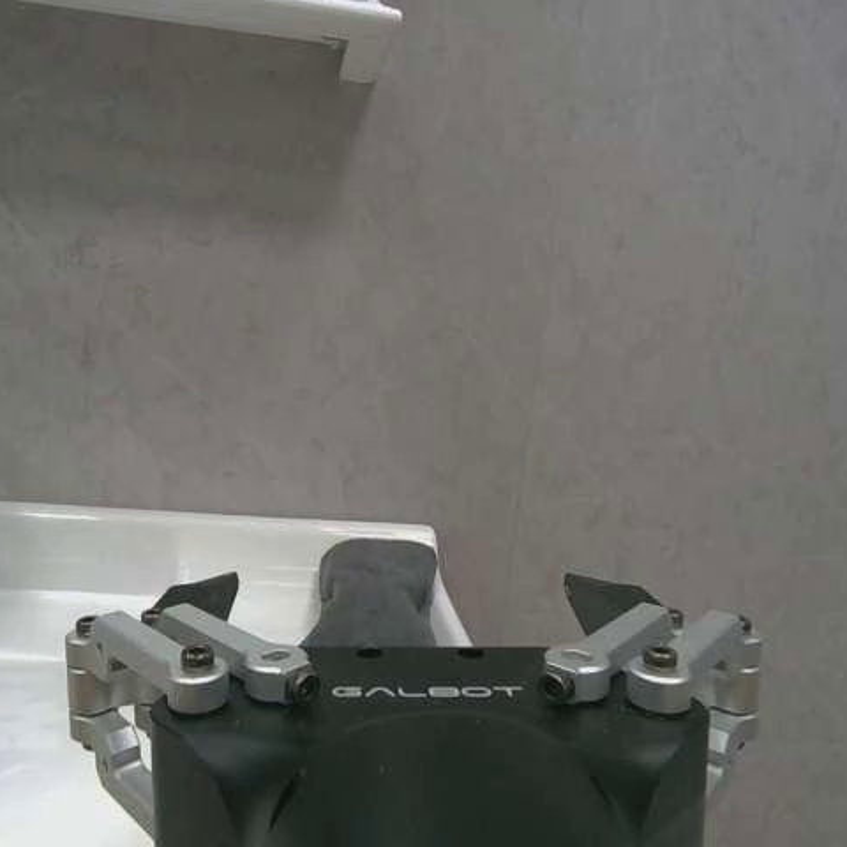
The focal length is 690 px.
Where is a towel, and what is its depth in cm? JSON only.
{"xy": [374, 592], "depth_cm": 47.6}
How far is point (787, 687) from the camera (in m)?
0.686
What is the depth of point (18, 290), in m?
0.538
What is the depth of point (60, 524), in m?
0.555
